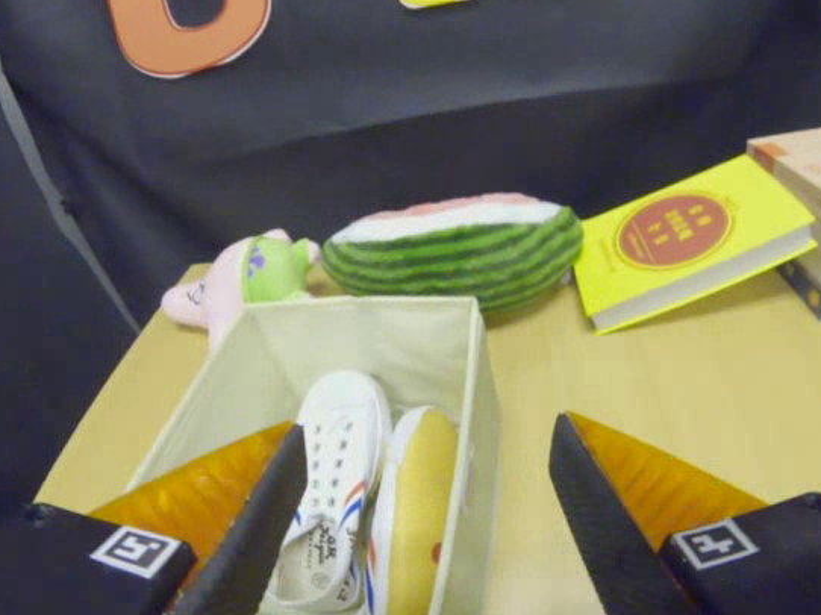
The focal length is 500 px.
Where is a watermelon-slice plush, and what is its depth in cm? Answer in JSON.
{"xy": [455, 250], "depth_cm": 48.1}
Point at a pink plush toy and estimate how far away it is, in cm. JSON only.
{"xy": [232, 280], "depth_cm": 51.3}
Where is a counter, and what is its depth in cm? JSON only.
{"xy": [800, 394], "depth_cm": 35.0}
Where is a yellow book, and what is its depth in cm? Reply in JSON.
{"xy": [685, 240], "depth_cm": 48.6}
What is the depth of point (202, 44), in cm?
64.4
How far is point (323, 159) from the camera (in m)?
0.736
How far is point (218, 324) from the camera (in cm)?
49.3
